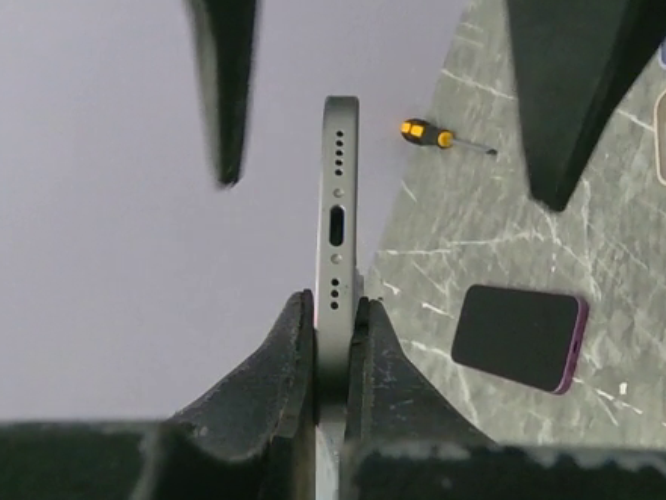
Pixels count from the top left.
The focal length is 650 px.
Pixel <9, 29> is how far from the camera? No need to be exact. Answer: 66 centimeters.
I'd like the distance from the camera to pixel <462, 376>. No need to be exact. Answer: 56 centimeters.
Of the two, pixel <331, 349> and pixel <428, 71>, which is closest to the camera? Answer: Pixel <331, 349>.
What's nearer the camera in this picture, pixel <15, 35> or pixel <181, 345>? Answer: Pixel <15, 35>.
